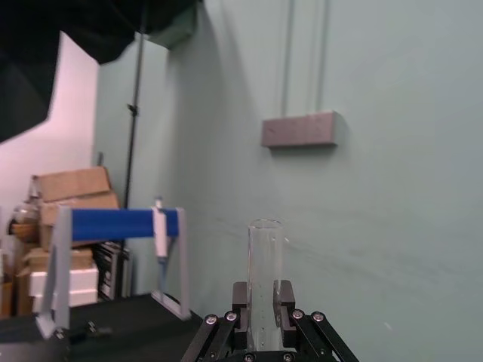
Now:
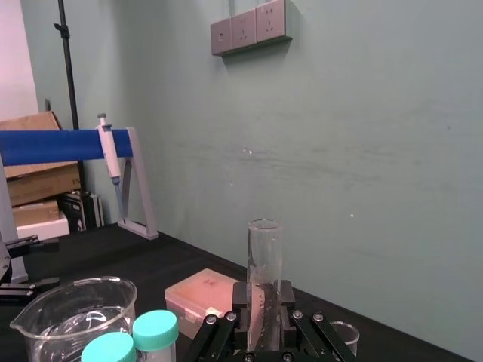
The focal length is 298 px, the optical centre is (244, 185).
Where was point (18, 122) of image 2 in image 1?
[74, 174]
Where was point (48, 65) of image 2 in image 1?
[109, 125]
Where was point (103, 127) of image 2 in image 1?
[159, 210]
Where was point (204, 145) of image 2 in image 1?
[242, 224]
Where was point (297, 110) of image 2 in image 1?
[338, 210]
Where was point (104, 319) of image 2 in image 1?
out of view
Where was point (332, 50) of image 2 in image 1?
[376, 162]
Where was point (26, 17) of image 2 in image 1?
[100, 84]
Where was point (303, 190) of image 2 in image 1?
[337, 288]
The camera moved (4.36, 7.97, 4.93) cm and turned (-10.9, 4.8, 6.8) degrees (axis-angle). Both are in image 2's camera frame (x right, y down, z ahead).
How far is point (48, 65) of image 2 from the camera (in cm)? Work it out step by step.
Same point in image 1: (109, 125)
Lens distortion: small
Corrected for the turn = (109, 125) rotated by (10.9, -4.8, -6.8) degrees = (59, 79)
Parallax in y = 79 - 65 = 14 px
Pixels from centre = 79 - 185 = -106 px
Depth = (focal length * move down - pixels from centre * move ahead) / parallax = (298 * 7.97 - (-106) * 4.93) / 14 = (2375.06 - (-522.58)) / 14 = 2897.64 / 14 = 207.0 cm
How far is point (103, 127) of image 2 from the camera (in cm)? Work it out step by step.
Same point in image 1: (159, 210)
Lens distortion: small
Corrected for the turn = (159, 210) rotated by (10.9, -4.8, -6.8) degrees = (132, 165)
Parallax in y = 165 - 127 = 38 px
Pixels from centre = 165 - 185 = -20 px
Depth = (focal length * move down - pixels from centre * move ahead) / parallax = (298 * 7.97 - (-20) * 4.93) / 38 = (2375.06 - (-98.6)) / 38 = 2473.66 / 38 = 65.1 cm
